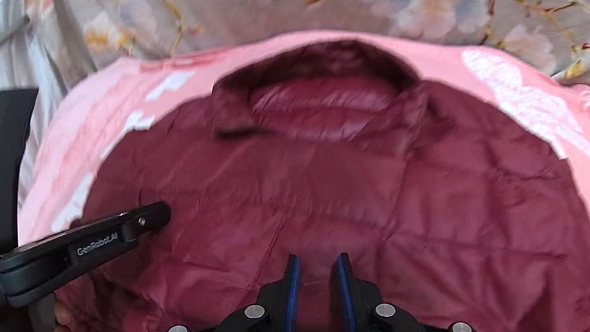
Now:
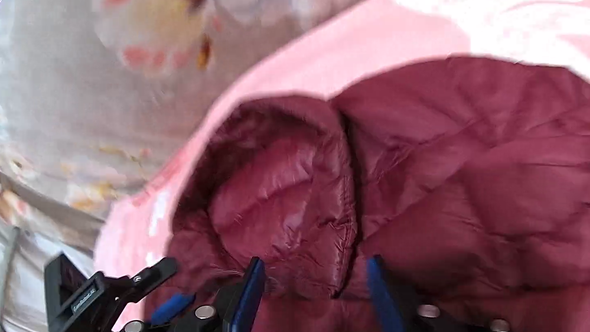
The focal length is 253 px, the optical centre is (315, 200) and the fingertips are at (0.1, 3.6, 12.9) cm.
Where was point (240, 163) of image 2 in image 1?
[311, 76]
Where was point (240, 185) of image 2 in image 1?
[303, 88]
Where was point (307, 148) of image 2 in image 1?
[379, 95]
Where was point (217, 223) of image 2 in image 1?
[263, 104]
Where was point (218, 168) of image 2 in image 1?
[291, 67]
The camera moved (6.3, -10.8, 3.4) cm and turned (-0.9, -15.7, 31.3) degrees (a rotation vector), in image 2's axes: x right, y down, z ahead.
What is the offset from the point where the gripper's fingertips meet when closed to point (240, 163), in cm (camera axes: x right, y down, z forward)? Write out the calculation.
In image 1: (311, 76)
Lens distortion: too large to triangulate
Depth ≈ 23.2 cm
Right of the camera ≈ -7.1 cm
Down from the camera ≈ -3.5 cm
From the fingertips = (right, down, depth) − fingertips = (-7.1, -3.5, 23.2) − (0.1, 3.6, 12.9) = (-7.2, -7.1, 10.3) cm
Between the fingers? no
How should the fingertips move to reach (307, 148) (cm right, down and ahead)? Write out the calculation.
In image 1: (379, 95)
Lens distortion: too large to triangulate
Depth ≈ 17.4 cm
Right of the camera = (x − centre x) × depth / focal length = (307 − 315) × 17.4 / 253 = -0.6 cm
Down from the camera = (y − centre y) × depth / focal length = (148 − 200) × 17.4 / 253 = -3.6 cm
From the fingertips = (right, down, depth) − fingertips = (-0.6, -3.6, 17.4) − (0.1, 3.6, 12.9) = (-0.7, -7.2, 4.5) cm
Between the fingers? no
